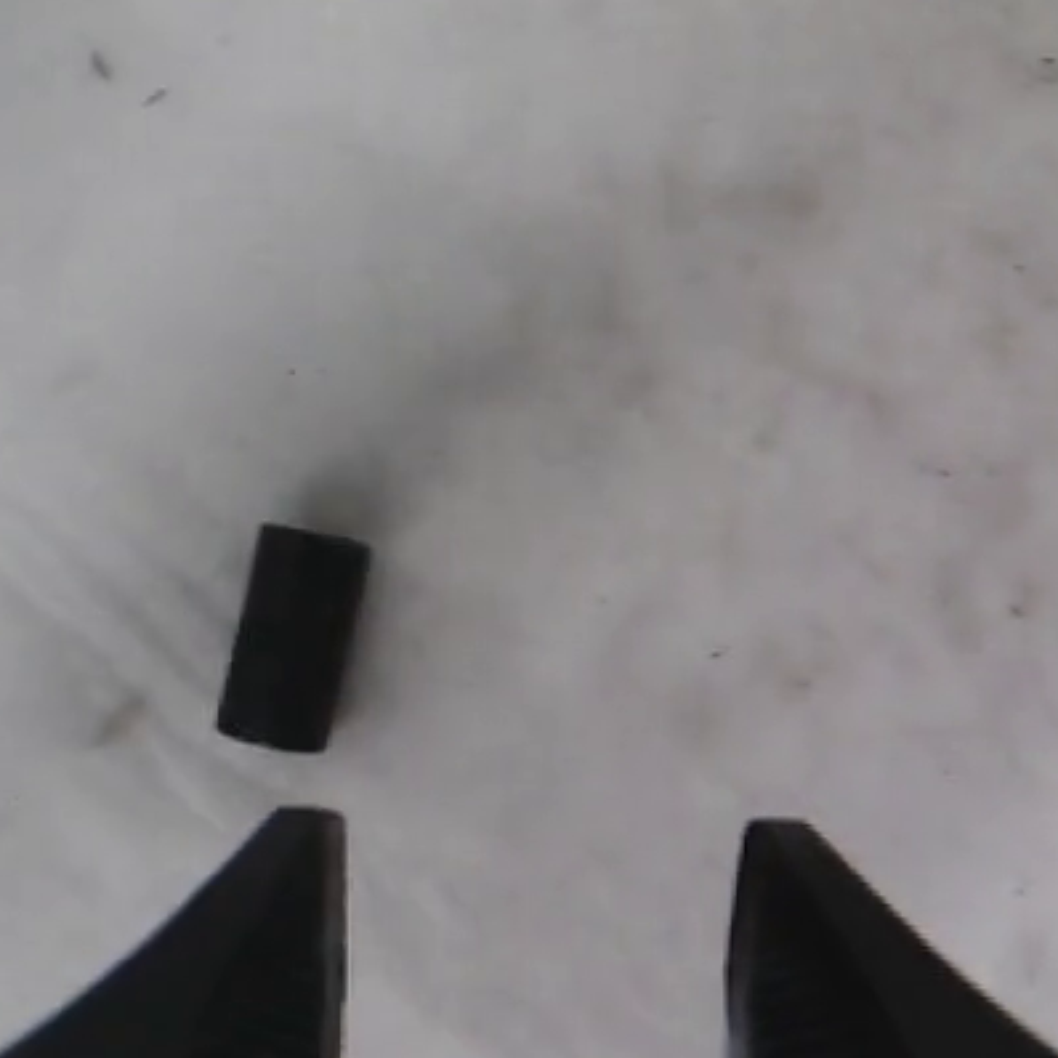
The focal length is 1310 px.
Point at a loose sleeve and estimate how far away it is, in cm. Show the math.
Pixel: (293, 639)
Edge pixels: (269, 748), (318, 536)
Size in pixels = √((318 - 269)² + (748 - 536)²) = 218 px
Real size ≈ 3.3 cm
Distance = focal length · real size / size in pixels = 1310 · 3.3 / 218 = 19.8 cm
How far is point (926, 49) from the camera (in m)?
0.217
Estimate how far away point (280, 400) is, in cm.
21.1
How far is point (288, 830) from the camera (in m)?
0.109
